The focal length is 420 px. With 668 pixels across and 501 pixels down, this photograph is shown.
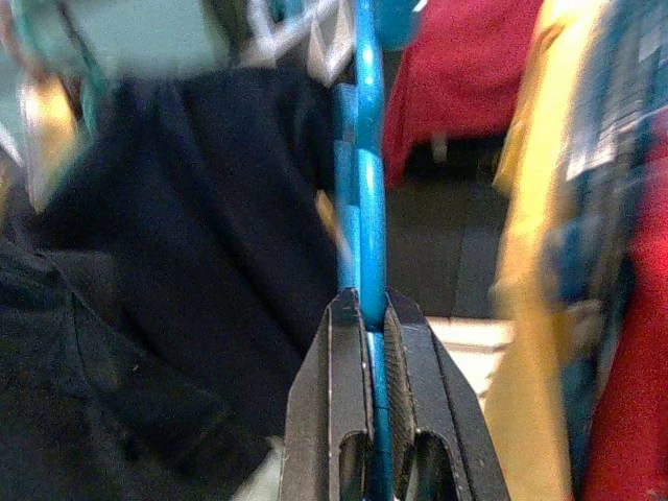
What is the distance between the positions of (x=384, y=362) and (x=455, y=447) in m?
0.024

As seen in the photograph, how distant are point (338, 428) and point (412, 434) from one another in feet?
0.038

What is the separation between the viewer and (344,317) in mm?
87

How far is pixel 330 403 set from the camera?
0.069 m

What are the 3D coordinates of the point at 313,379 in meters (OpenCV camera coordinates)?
(-0.004, 0.024, 0.075)

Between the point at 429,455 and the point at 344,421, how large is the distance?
0.56 inches

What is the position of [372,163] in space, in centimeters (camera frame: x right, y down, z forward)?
(0.9, -2.1, 10.7)

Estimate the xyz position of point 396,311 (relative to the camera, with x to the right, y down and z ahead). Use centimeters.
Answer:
(1.3, 1.4, 8.9)

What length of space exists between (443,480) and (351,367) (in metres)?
0.022

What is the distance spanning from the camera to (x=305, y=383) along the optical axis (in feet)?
0.244

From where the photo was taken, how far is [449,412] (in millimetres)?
69

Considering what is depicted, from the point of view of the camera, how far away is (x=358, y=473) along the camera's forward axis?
65 mm

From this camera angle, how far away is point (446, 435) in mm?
65

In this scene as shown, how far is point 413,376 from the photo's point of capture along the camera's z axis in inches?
2.90

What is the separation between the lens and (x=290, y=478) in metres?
0.062

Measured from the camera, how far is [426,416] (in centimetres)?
6.7

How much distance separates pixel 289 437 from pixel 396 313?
3.4 cm
